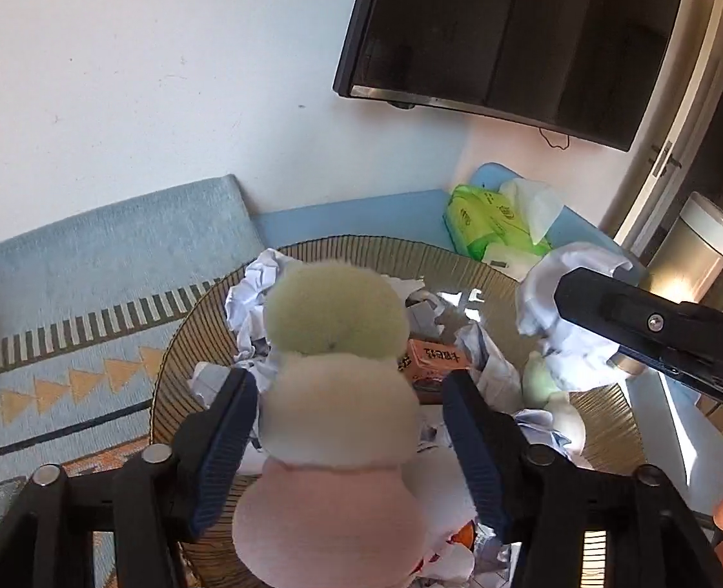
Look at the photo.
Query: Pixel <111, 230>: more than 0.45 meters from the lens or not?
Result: No.
